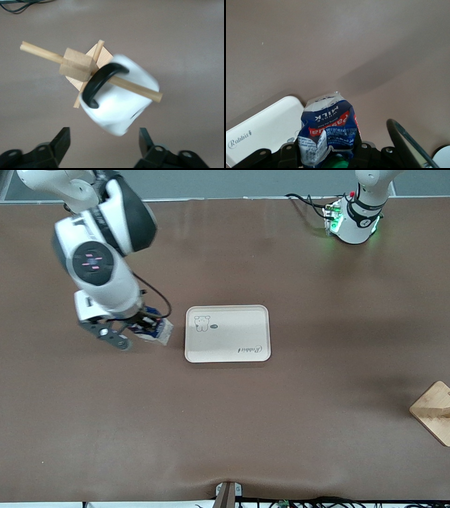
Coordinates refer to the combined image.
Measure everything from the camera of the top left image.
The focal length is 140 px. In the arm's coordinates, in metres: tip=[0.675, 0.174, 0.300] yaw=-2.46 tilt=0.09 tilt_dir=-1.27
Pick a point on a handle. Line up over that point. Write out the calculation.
Handle: pixel (99, 82)
Where the gripper would land: (107, 103)
Gap right in the image ~ -0.001 m
Gap up in the image ~ 0.065 m
Image right, in the arm's axes = (cos(yaw), sin(yaw)) = (cos(-2.46), sin(-2.46)) = (-0.777, -0.630)
Image up, in the arm's axes = (-sin(yaw), cos(yaw)) = (0.630, -0.777)
Move = gap right * image right + gap up * image up = -0.001 * (-0.777, -0.630) + 0.065 * (0.630, -0.777) = (0.042, -0.050) m
Goal = tip + move = (0.675, 0.174) + (0.042, -0.050) = (0.717, 0.124) m
Length of the move = sqrt(0.042**2 + (-0.050)**2) = 0.065 m
Lined up before moving (within 0.02 m)? 0.065 >= 0.02, so no
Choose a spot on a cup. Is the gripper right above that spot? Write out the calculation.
Cup: pixel (121, 105)
Where the gripper would land: (107, 103)
Gap right in the image ~ 0.021 m
Gap up in the image ~ 0.037 m
Image right, in the arm's axes = (cos(yaw), sin(yaw)) = (cos(-2.46), sin(-2.46)) = (-0.777, -0.630)
Image up, in the arm's axes = (-sin(yaw), cos(yaw)) = (0.630, -0.777)
Move = gap right * image right + gap up * image up = 0.021 * (-0.777, -0.630) + 0.037 * (0.630, -0.777) = (0.007, -0.042) m
Goal = tip + move = (0.675, 0.174) + (0.007, -0.042) = (0.682, 0.132) m
Length of the move = sqrt(0.007**2 + (-0.042)**2) = 0.043 m
Lined up (within 0.02 m)? 0.043 >= 0.02, so no
